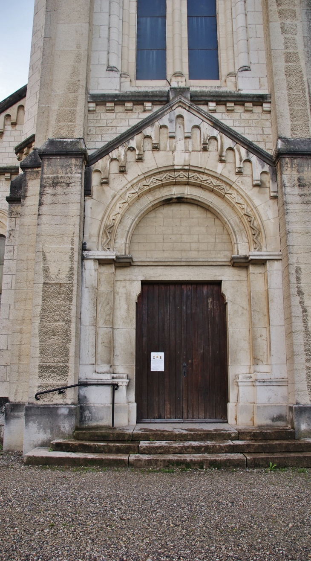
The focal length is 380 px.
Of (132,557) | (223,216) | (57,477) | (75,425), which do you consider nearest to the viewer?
(132,557)

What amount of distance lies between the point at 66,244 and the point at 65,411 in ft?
9.10

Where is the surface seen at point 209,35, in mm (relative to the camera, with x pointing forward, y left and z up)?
(8695, -1251, 5633)

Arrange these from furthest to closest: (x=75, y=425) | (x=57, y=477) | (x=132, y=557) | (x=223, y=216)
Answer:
(x=223, y=216), (x=75, y=425), (x=57, y=477), (x=132, y=557)

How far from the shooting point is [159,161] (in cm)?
723

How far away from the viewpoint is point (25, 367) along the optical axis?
21.6ft

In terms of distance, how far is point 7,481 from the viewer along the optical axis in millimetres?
4859

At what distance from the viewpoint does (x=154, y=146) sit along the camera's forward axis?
7.23 metres

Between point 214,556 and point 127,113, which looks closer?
point 214,556

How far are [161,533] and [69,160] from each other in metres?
5.91

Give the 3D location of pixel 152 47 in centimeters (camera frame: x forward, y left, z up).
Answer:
(866, 6, 534)

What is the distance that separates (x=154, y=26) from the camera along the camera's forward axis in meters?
8.75

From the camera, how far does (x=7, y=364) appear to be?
7289 millimetres

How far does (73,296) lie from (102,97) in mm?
4303

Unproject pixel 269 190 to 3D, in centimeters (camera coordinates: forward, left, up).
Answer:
(714, -216, 170)

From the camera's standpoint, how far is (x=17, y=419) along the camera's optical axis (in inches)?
252

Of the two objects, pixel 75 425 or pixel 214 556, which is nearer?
pixel 214 556

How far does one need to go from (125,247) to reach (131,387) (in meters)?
2.53

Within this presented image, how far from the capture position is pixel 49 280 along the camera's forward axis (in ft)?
21.2

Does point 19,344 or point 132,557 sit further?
point 19,344

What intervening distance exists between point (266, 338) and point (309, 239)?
1.90 meters

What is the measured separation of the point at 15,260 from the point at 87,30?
4.82 metres

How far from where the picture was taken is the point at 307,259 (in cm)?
655
